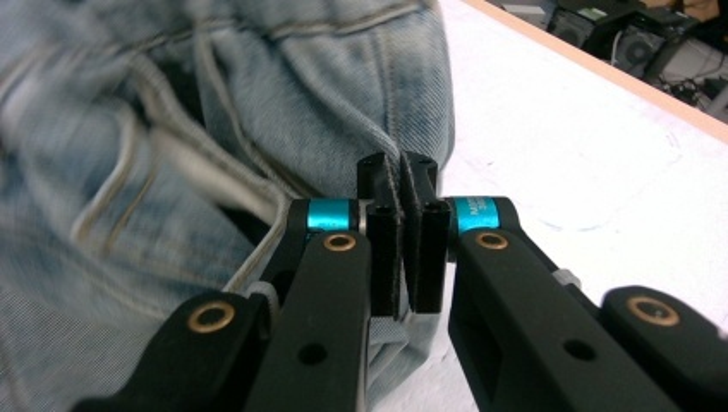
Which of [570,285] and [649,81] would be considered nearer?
[570,285]

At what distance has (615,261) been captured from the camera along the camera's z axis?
212 millimetres

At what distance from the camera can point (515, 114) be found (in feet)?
0.980

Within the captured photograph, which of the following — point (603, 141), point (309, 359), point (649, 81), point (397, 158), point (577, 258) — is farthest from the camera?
point (649, 81)

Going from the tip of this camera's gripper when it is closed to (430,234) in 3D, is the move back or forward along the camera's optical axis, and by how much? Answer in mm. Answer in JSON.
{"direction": "back", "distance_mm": 23}

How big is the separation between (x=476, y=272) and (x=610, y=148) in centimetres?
27.4

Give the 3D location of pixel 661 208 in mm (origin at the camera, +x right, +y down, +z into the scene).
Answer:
(196, 2, 244)

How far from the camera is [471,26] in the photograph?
39.7 cm

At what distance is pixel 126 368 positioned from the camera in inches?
5.29

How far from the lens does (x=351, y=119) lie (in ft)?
0.418

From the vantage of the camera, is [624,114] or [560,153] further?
[624,114]

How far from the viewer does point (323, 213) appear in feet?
0.297

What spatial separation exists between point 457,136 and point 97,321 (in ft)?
0.770

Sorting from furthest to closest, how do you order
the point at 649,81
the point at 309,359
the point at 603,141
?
the point at 649,81 > the point at 603,141 > the point at 309,359

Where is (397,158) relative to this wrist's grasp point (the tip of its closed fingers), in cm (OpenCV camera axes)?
(0.2, -2.2, 0.9)

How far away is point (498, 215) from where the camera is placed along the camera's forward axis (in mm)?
91

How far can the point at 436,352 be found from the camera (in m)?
0.170

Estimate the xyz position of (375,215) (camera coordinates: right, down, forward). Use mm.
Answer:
(3, 2, 89)

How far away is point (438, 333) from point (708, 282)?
0.163 meters

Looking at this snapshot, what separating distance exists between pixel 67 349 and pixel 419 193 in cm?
13.9

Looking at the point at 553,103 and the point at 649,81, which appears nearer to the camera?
the point at 553,103

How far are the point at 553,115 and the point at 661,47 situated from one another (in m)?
1.434

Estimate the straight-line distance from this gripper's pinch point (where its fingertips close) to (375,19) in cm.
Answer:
7.7

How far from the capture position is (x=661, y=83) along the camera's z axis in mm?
1642

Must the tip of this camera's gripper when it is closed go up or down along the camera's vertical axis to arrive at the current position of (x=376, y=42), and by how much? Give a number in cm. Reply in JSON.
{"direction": "up", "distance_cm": 6.6}

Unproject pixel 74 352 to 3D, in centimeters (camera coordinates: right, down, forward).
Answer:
(-10.5, 5.3, 13.4)

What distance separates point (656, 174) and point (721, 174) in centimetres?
5.3
